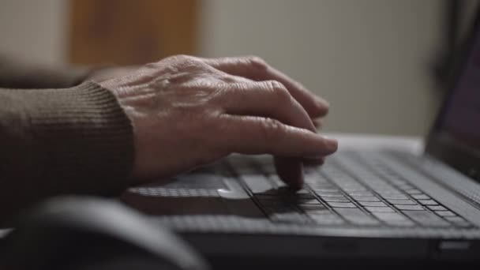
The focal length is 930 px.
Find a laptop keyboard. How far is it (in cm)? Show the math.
Pixel: (347, 196)
Edges: (245, 185), (470, 225)
Size in the image = √((470 − 245)² + (225 − 185)²) = 229 px
Physical size ≈ 13.5 cm
Distance = focal length × physical size / size in the image = 930 × 13.5 / 229 = 54.8 cm
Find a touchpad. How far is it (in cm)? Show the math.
Pixel: (181, 193)
Edges: (122, 200), (227, 187)
Size in the image = √((227 − 122)² + (200 − 187)²) = 106 px
Physical size ≈ 6.1 cm
Distance = focal length × physical size / size in the image = 930 × 6.1 / 106 = 53.5 cm
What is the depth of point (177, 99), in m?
0.56
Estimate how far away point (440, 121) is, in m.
0.76
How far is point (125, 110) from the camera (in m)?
0.53
